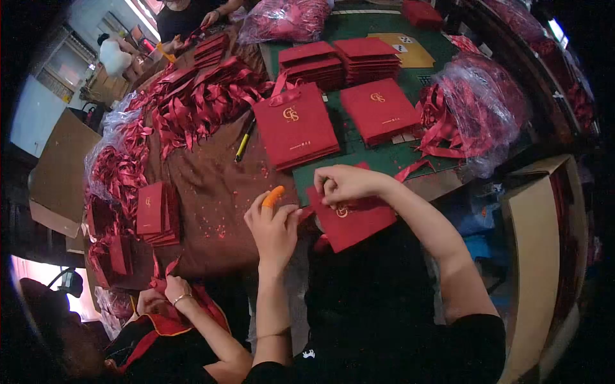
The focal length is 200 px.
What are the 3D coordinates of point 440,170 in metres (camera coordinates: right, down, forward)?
(0.302, -0.049, 0.368)

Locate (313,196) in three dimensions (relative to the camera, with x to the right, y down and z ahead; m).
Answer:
(0.012, 0.006, 0.391)

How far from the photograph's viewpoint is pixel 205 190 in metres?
0.458

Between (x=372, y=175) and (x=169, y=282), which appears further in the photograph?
(x=169, y=282)

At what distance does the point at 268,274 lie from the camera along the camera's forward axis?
0.326m

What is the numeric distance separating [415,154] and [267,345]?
0.502 m

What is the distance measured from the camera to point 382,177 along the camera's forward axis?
0.314m

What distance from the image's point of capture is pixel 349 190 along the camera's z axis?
324 millimetres

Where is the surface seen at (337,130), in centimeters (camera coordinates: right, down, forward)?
(6.8, -13.8, 42.1)

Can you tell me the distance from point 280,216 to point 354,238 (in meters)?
0.149

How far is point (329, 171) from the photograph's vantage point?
0.351 metres

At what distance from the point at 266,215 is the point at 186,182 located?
1.013 ft

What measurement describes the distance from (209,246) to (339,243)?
1.030ft

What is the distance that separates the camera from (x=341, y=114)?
42.8cm

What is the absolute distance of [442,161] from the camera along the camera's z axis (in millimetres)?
366

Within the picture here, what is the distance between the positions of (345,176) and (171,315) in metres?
0.564

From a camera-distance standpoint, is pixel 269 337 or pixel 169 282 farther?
pixel 169 282

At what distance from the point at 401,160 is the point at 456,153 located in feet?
0.501

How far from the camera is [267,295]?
330mm

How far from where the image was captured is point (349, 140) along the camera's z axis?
41.2 centimetres
